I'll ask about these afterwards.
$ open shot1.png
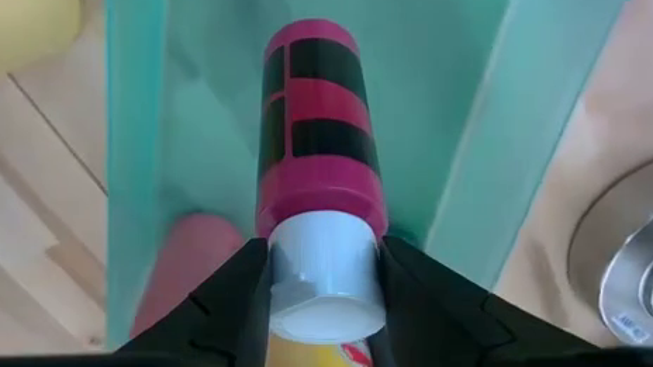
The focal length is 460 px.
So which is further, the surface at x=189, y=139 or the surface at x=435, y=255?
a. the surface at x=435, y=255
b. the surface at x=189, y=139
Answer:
a
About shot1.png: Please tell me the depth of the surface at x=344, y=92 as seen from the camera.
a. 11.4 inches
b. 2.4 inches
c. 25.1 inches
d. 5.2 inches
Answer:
d
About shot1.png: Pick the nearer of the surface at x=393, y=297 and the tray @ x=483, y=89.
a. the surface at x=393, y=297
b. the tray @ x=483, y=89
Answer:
a
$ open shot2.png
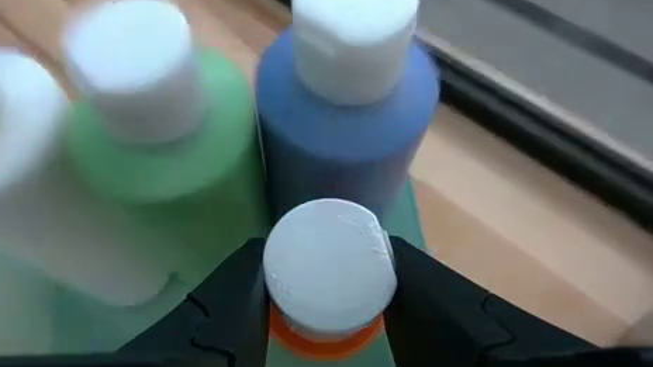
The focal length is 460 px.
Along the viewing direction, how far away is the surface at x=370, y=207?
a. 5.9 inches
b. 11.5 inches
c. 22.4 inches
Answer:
a
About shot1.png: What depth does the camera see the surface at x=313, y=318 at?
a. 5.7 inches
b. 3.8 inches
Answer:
b
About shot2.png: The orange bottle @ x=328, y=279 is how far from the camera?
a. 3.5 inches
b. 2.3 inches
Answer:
a
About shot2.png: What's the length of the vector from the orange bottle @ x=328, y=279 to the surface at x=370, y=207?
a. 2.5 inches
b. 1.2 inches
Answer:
a
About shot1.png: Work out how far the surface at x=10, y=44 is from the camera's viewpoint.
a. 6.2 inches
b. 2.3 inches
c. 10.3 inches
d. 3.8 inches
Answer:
a
